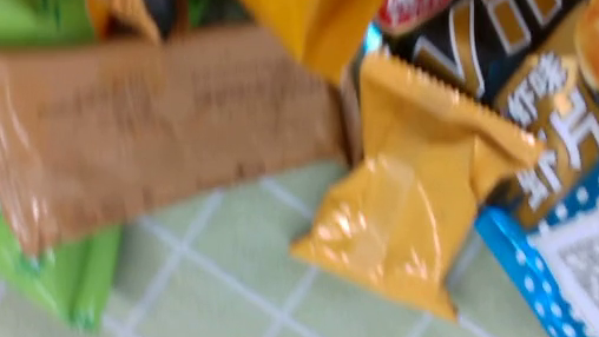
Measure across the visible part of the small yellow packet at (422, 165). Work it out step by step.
Actual size ≈ 8.1 cm
Edge pixels: (363, 285), (459, 92)
Size in pixels = sqrt((459 - 363)^2 + (285 - 92)^2) = 216 px
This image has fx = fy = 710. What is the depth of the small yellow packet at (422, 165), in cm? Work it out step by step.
Depth = focal length * actual size / size in pixels = 710 * 8.1 / 216 = 26.6 cm
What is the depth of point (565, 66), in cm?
25.3
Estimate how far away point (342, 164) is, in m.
0.281
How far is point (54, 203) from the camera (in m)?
0.233
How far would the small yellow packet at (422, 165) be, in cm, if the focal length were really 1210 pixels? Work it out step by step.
Depth = focal length * actual size / size in pixels = 1210 * 8.1 / 216 = 45.4 cm
